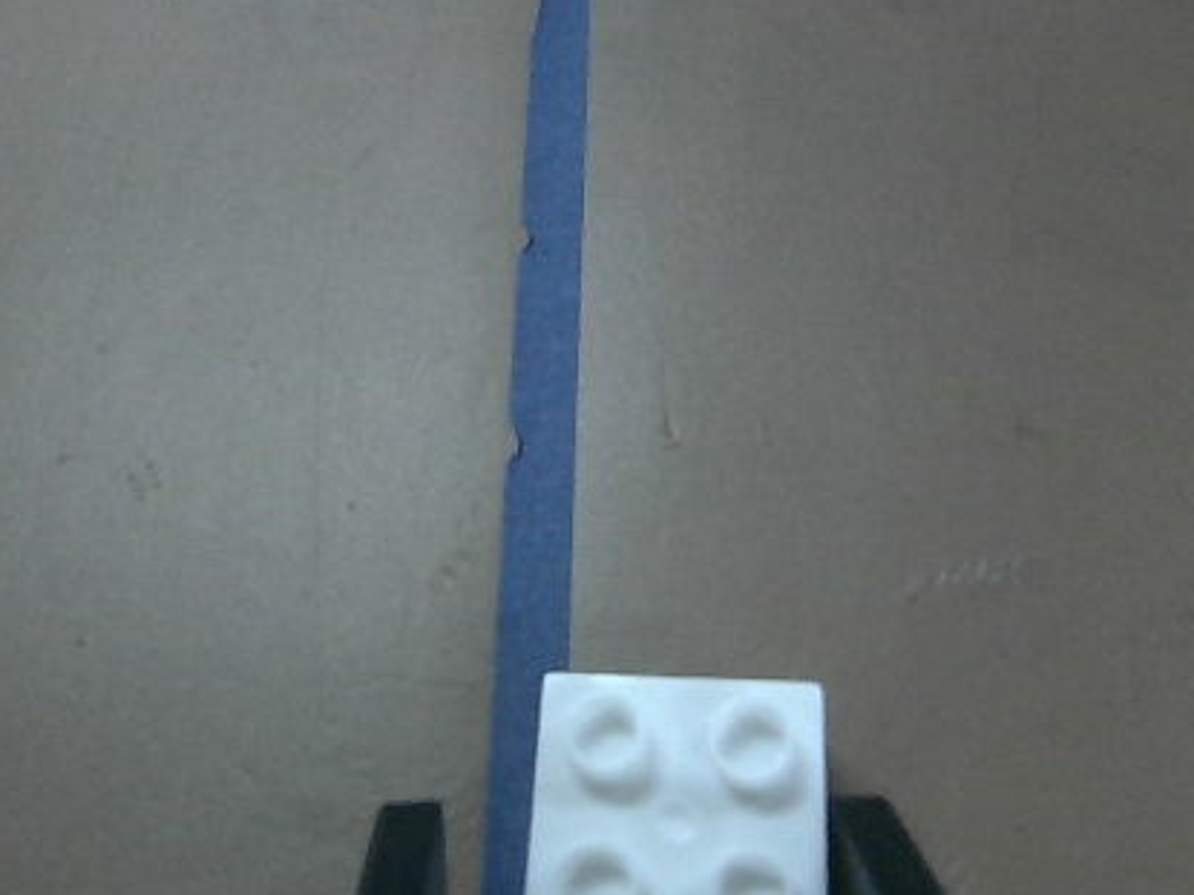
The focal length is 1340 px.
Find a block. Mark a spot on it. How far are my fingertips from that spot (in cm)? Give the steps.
Where the fingertips would meet: at (630, 882), depth ≈ 16.0 cm
Block: at (677, 853), depth ≈ 14.1 cm
Ahead = object depth − fingertip depth = 14.1 − 16.0 = -1.9 cm
Right of the fingertips ≈ 0.3 cm
Down from the fingertips ≈ -1.0 cm
Distance = √(ahead² + right² + down²) = √((-1.9)² + 0.3² + (-1.0)²) = 2.2 cm
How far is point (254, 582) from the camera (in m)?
0.189
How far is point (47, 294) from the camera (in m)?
0.221
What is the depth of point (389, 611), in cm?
18.3
